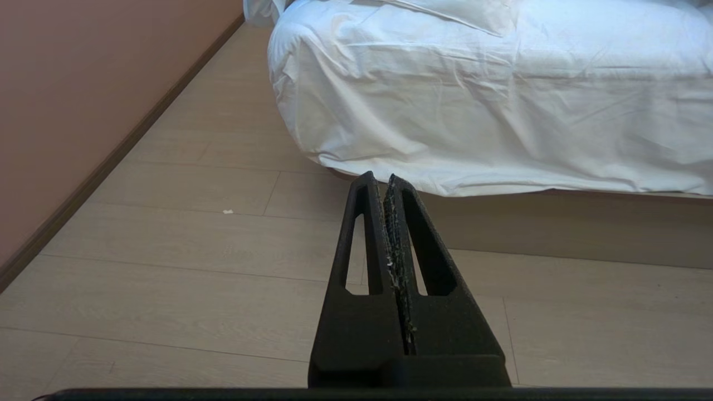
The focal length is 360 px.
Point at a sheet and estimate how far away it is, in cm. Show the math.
Pixel: (565, 106)
Edge pixels: (490, 35), (490, 194)
Size in the image = 194 - 35 = 159 px
True size ≈ 26.5 cm
Depth = focal length × true size / size in the image = 360 × 26.5 / 159 = 60.0 cm
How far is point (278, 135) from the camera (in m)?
1.290
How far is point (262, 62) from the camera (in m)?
1.694
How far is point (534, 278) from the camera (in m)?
0.881
